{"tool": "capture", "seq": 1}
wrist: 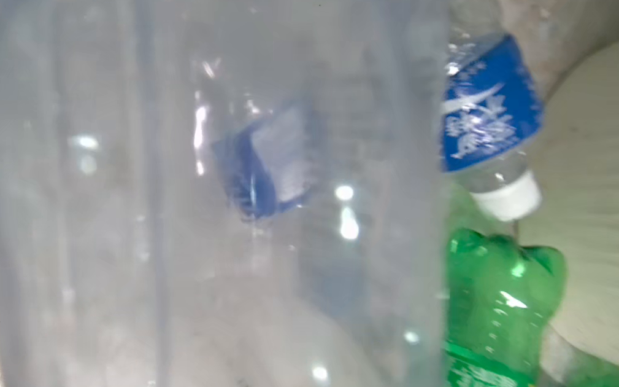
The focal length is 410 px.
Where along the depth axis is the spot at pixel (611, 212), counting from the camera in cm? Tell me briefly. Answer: Around 27.3 cm.
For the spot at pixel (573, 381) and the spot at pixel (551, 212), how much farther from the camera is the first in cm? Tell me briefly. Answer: Close to 5.0 cm.
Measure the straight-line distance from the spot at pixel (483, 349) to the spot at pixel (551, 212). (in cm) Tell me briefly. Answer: About 10.4 cm apart.
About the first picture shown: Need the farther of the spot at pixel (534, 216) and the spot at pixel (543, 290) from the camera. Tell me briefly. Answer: The spot at pixel (534, 216) is deeper.
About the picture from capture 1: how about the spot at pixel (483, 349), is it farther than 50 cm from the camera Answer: no
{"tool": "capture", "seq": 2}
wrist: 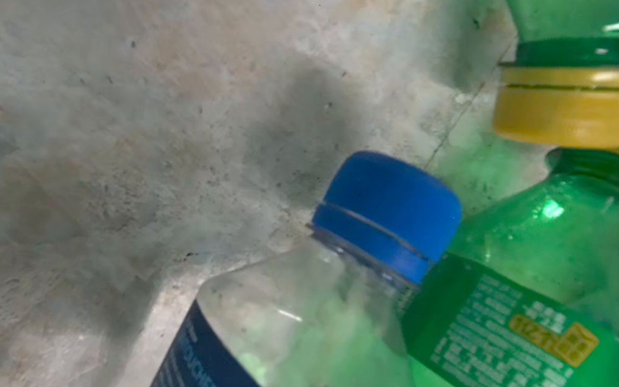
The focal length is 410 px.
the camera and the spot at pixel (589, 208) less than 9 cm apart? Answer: no
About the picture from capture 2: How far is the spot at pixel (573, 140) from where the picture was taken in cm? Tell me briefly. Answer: The spot at pixel (573, 140) sits about 12.2 cm away.
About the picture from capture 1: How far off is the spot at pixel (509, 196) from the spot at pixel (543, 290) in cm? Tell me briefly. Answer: 5.0 cm
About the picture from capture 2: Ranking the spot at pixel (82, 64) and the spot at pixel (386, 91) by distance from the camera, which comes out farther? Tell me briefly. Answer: The spot at pixel (386, 91) is further.
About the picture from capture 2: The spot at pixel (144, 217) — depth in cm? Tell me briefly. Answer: It's 10.6 cm away.
